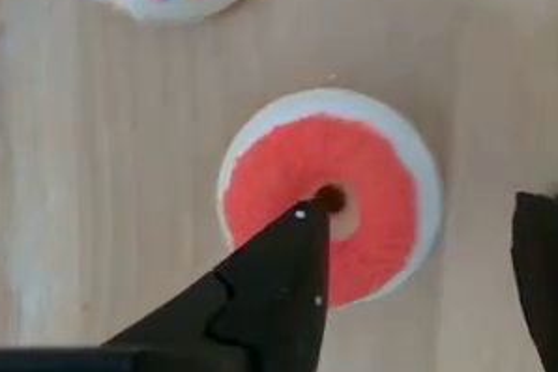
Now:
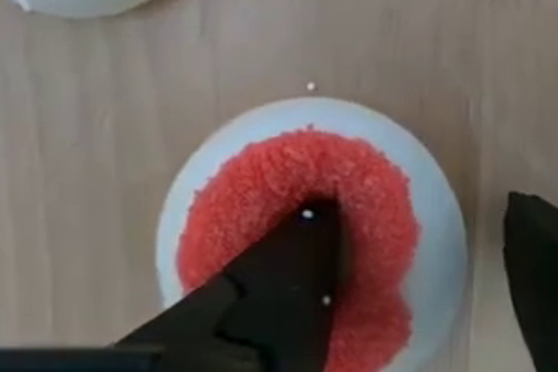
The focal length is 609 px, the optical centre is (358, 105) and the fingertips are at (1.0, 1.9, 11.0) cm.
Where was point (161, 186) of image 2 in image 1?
[221, 149]
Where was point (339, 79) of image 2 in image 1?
[352, 72]
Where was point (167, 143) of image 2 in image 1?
[226, 116]
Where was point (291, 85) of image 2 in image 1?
[318, 74]
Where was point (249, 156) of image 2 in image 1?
[276, 134]
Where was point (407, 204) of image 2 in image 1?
[394, 168]
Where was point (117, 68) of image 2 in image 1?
[193, 59]
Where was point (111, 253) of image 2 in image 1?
[182, 198]
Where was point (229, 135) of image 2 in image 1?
[265, 116]
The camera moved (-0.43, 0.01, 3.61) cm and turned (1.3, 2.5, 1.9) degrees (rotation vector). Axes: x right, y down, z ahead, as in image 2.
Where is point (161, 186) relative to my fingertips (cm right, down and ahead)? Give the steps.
Same point in image 1: (221, 149)
Lens distortion: small
Without the rotation = (221, 149) rotated by (-1.3, -2.5, -1.9) degrees = (194, 168)
Parallax in x = 194 − 161 = 33 px
Pixels from centre = 194 − 358 = -164 px
Depth = (focal length × move right − pixels from centre × move ahead) ÷ parallax = (609 × (-0.43) − (-164) × 3.61) ÷ 33 = (-261.87 − (-592.04)) ÷ 33 = 330.17 ÷ 33 = 10.0 cm
Right of the camera = (x − centre x) × depth ÷ focal length = (161 − 358) × 10.0 ÷ 609 = -3.2 cm
Down from the camera = (y − centre y) × depth ÷ focal length = (186 − 105) × 10.0 ÷ 609 = 1.3 cm
From the fingertips = (right, down, depth) − fingertips = (-3.2, 1.3, 10.0) − (1.0, 1.9, 11.0) = (-4.2, -0.6, -1.0) cm
Would the fingertips close on that exact spot? maybe
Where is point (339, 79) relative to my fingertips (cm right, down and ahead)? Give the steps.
Same point in image 1: (352, 72)
Lens distortion: small, but there's too little parallax to triangulate reliably
Depth ≈ 10.1 cm
Right of the camera = (x − centre x) × depth ÷ focal length = (339 − 358) × 10.1 ÷ 609 = -0.3 cm
Down from the camera = (y − centre y) × depth ÷ focal length = (79 − 105) × 10.1 ÷ 609 = -0.4 cm
From the fingertips = (right, down, depth) − fingertips = (-0.3, -0.4, 10.1) − (1.0, 1.9, 11.0) = (-1.3, -2.3, -0.9) cm
Would the fingertips close on that exact spot? no
